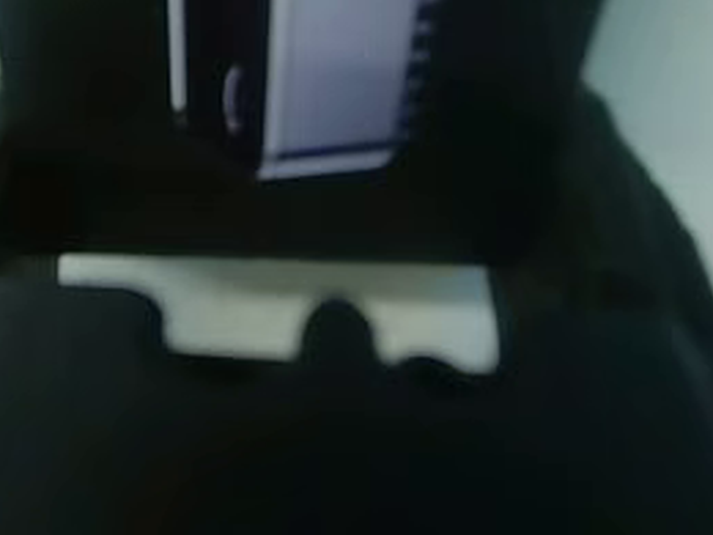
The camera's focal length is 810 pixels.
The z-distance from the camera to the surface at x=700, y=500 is 5.4 centimetres.
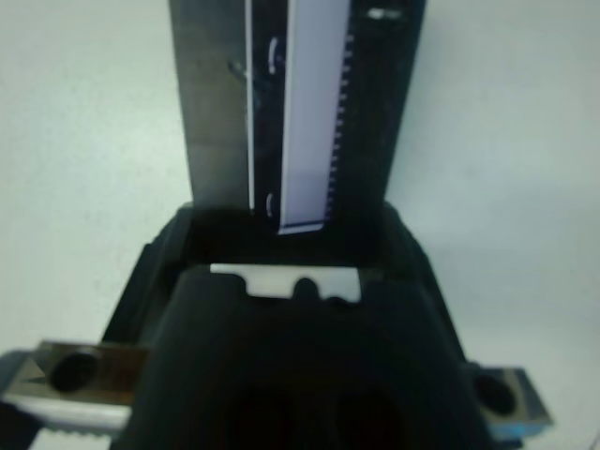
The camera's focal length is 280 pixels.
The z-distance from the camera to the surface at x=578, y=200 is 14.4 centimetres.
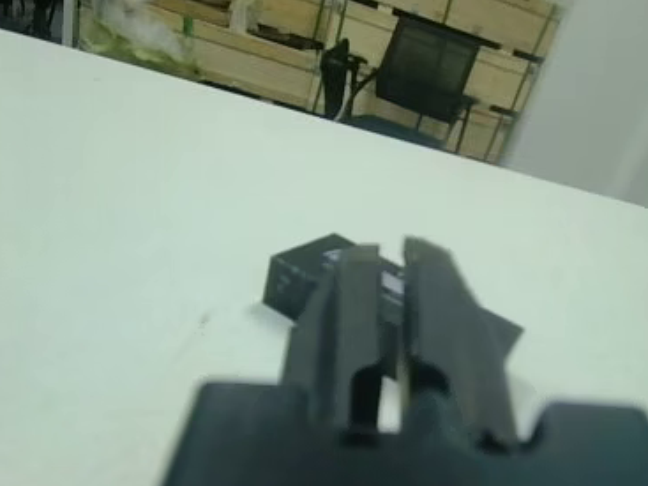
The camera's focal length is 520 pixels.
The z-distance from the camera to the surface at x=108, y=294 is 22.8 centimetres.
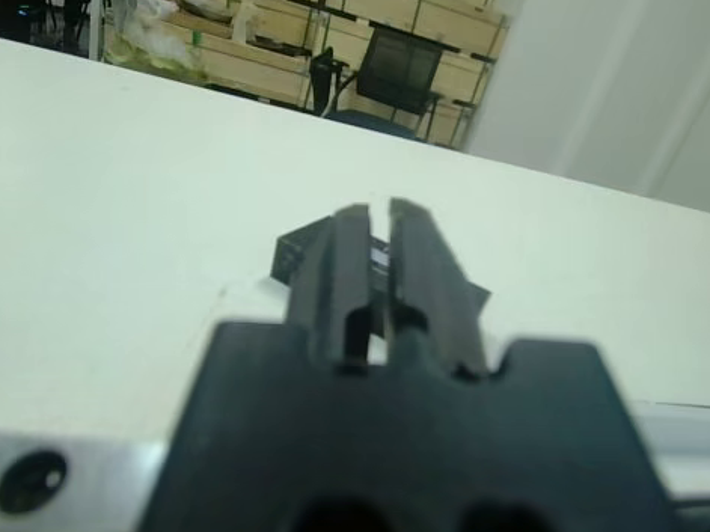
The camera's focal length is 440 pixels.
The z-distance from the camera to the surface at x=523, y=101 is 240.2 centimetres.
